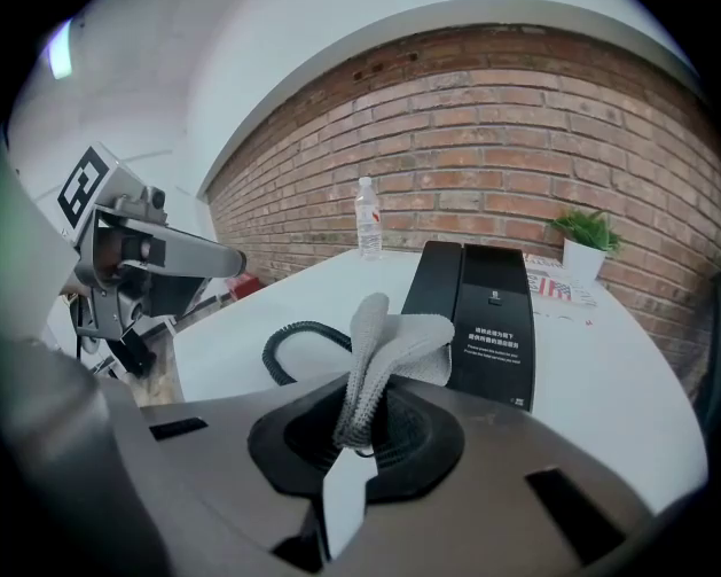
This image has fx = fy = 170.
How far away from the viewer does the cloth at x=382, y=350 sit?
1. 9.9 cm 2. 14.6 cm 3. 6.7 cm
-> 1. 9.9 cm
Depth to the telephone at x=486, y=321, please.
1. 12.7 cm 2. 5.8 cm
-> 1. 12.7 cm
Can you measure the telephone at x=486, y=321 to the cloth at x=382, y=350?
1. 18.6 cm 2. 9.8 cm 3. 66.9 cm 4. 35.3 cm
-> 2. 9.8 cm
Tell me which of the point at x=472, y=145 and the point at x=506, y=265 is more distant from the lens.
1. the point at x=472, y=145 2. the point at x=506, y=265
-> 1. the point at x=472, y=145
